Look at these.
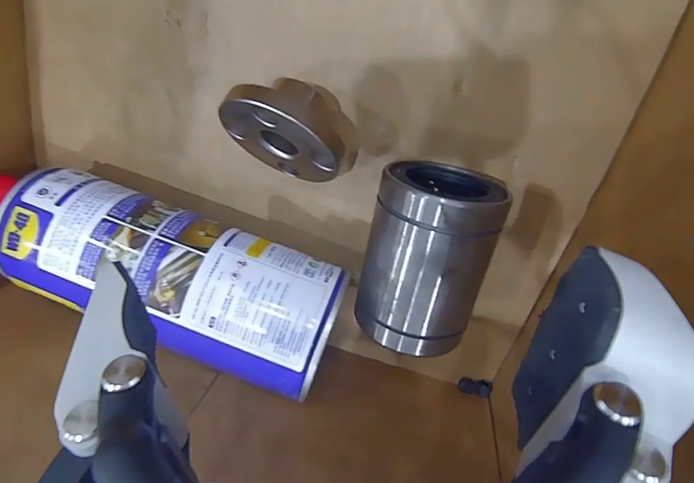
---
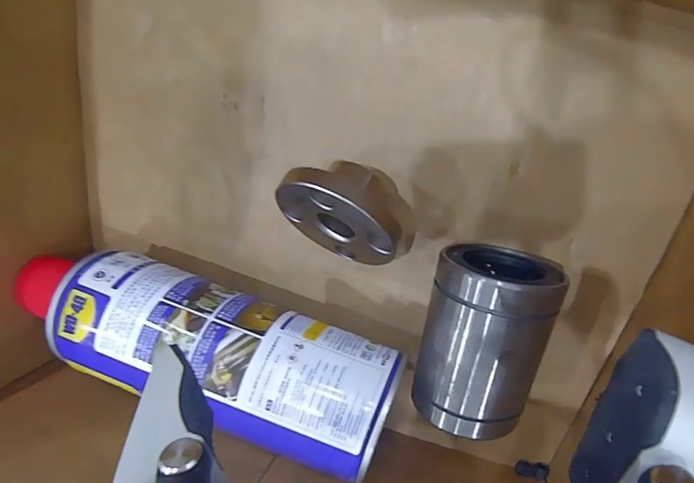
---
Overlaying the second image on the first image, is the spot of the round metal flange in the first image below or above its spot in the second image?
Above.

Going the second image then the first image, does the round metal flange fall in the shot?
No.

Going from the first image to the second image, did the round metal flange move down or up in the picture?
Down.

